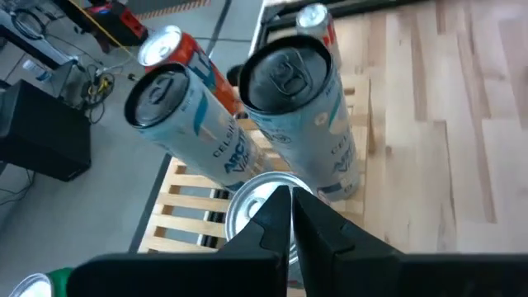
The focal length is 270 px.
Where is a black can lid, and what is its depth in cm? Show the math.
Position in the image: (157, 96)
Endpoints: (129, 122), (184, 68)
Size in the image = √((184 - 129)² + (122 - 68)²) = 77 px
Real size ≈ 5.2 cm
Depth = focal length × real size / size in the image = 270 × 5.2 / 77 = 18.2 cm
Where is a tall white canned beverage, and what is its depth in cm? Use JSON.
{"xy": [175, 111], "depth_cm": 16.6}
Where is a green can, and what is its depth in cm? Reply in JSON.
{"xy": [54, 283], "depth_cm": 18.5}
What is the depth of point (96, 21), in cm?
243.5
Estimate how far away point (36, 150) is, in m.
1.77
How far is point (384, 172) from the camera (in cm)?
41.7
